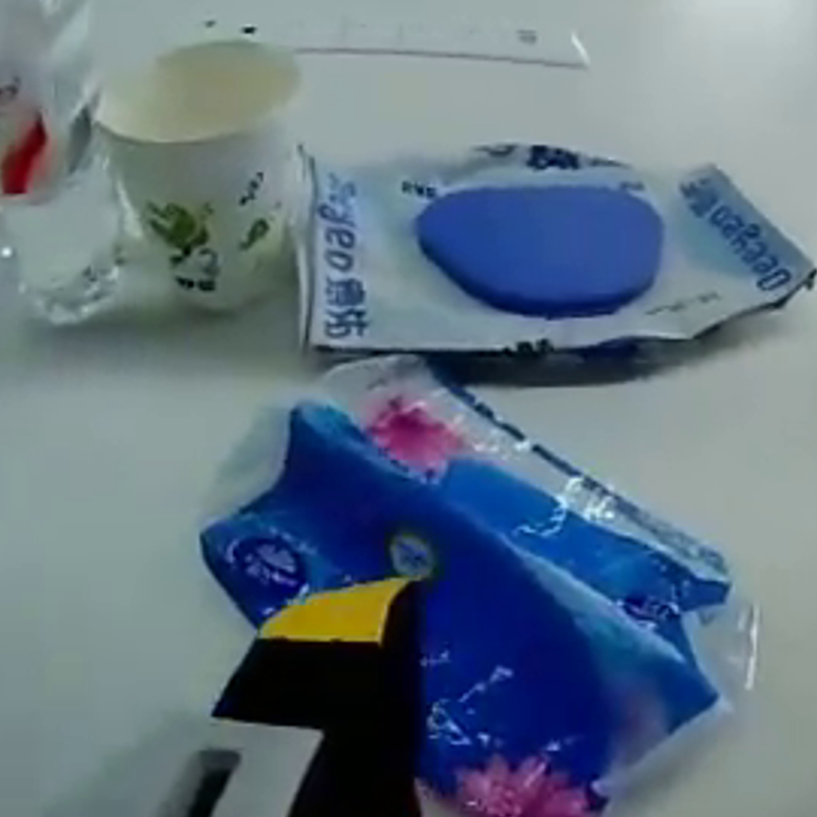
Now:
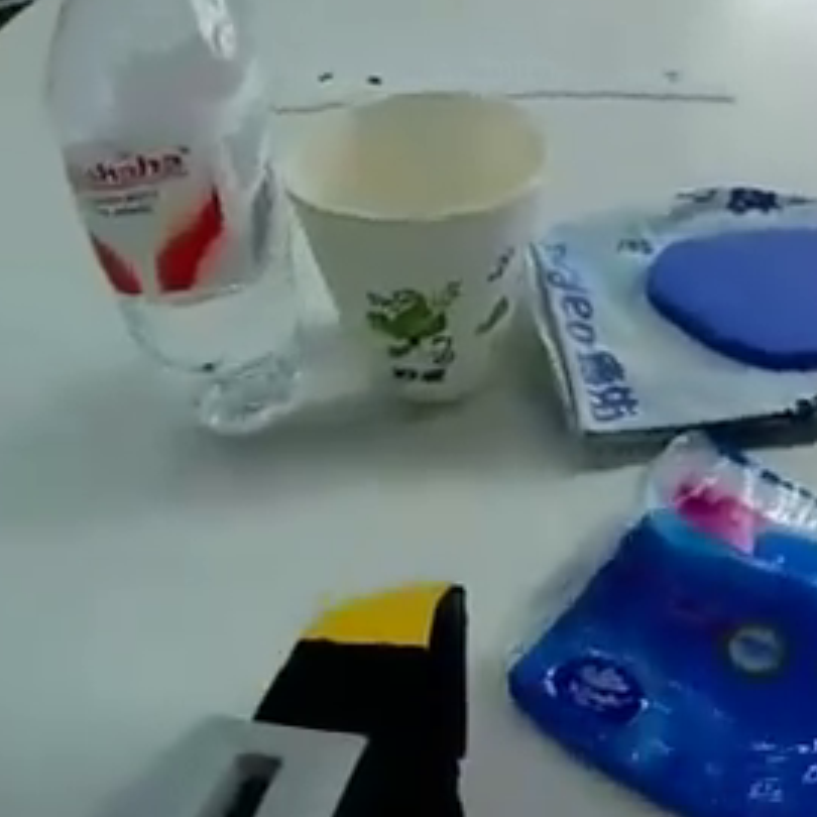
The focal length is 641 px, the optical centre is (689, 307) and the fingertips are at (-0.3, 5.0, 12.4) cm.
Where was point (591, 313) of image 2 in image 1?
[353, 244]
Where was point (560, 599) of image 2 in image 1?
[245, 480]
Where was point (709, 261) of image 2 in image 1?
[484, 209]
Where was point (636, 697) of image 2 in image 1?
[301, 579]
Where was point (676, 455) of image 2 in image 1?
[371, 372]
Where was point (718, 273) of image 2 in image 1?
[489, 220]
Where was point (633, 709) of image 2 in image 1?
[296, 589]
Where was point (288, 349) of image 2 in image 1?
[106, 254]
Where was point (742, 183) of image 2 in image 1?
[546, 141]
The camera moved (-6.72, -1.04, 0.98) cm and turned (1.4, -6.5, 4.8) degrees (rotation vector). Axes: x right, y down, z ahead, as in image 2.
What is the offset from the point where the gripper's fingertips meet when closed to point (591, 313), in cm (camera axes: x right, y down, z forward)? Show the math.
In image 1: (353, 244)
Lens distortion: too large to triangulate
Depth ≈ 21.9 cm
Right of the camera = (x - centre x) · depth / focal length = (591 - 689) · 21.9 / 641 = -3.3 cm
Down from the camera = (y - centre y) · depth / focal length = (313 - 307) · 21.9 / 641 = 0.2 cm
Offset = (right, down, depth) - fingertips = (-3.3, 0.2, 21.9) - (-0.3, 5.0, 12.4) = (-3.0, -4.8, 9.5) cm
Between the fingers? no
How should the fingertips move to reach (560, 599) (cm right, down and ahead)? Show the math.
In image 1: (245, 480)
Lens distortion: too large to triangulate
Depth ≈ 15.9 cm
Right of the camera ≈ -3.5 cm
Down from the camera ≈ 7.9 cm
Offset = (right, down, depth) - fingertips = (-3.5, 7.9, 15.9) - (-0.3, 5.0, 12.4) = (-3.2, 2.9, 3.5) cm
Between the fingers? no
